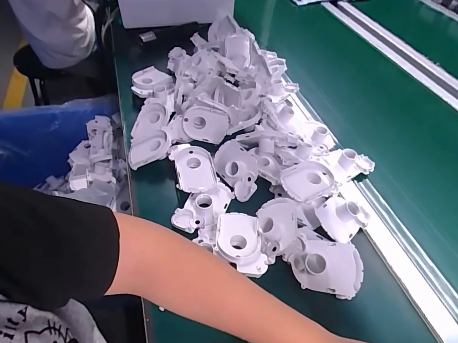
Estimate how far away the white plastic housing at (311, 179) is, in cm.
44.9
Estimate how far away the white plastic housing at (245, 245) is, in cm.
38.3
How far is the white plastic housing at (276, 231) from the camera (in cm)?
39.2
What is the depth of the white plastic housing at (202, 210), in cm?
42.8
